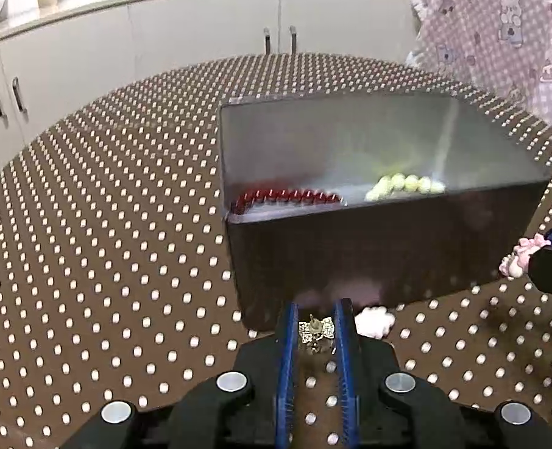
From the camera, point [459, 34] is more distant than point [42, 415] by 71.9 cm.
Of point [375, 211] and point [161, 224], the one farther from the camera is point [161, 224].
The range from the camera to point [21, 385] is 13.6 cm.
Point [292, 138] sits 20.5 cm from the camera.
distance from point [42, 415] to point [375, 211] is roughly 16.4 cm
